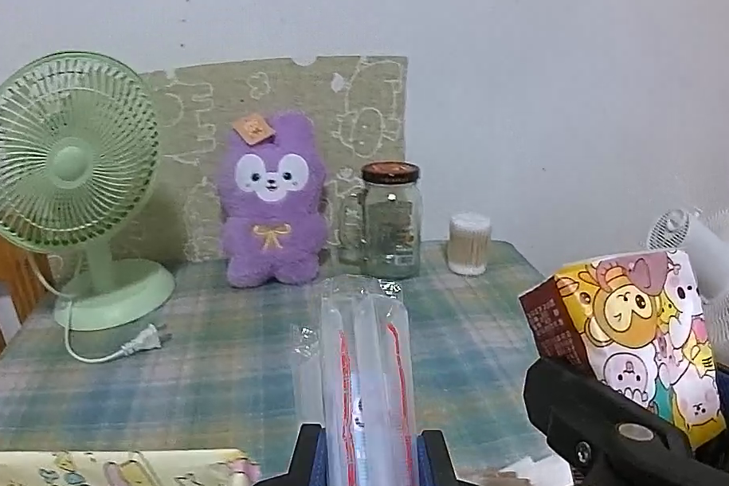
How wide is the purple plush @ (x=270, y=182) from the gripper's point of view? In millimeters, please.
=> ~127 mm
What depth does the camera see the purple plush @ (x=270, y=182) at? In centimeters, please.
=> ~58.2 cm
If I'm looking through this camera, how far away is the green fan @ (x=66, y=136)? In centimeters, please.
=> ~39.4 cm
